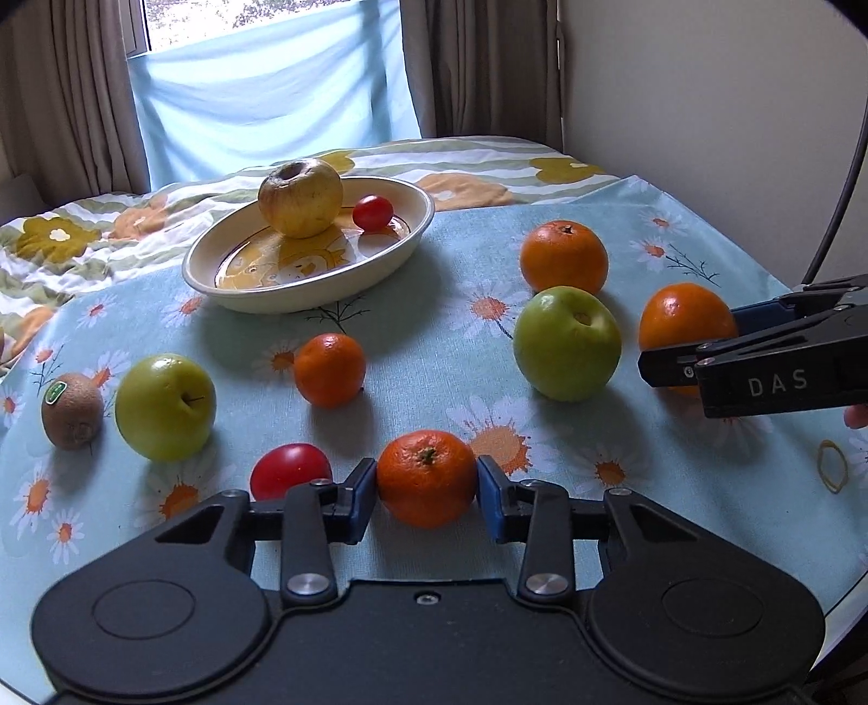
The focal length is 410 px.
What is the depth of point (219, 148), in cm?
125.9
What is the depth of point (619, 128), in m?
0.94
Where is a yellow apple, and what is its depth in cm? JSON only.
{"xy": [302, 194], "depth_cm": 27.8}
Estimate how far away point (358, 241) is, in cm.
30.6
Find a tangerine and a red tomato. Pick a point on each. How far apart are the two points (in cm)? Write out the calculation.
Tangerine: at (426, 470), depth ~ 13.3 cm
Red tomato: at (297, 463), depth ~ 15.0 cm
Offset across the image ~ 5.1 cm
Depth offset = 15.0 - 13.3 = 1.7 cm
Straight-line distance = sqrt(offset across the image**2 + depth offset**2) = sqrt(5.1**2 + 1.7**2) = 5.4 cm
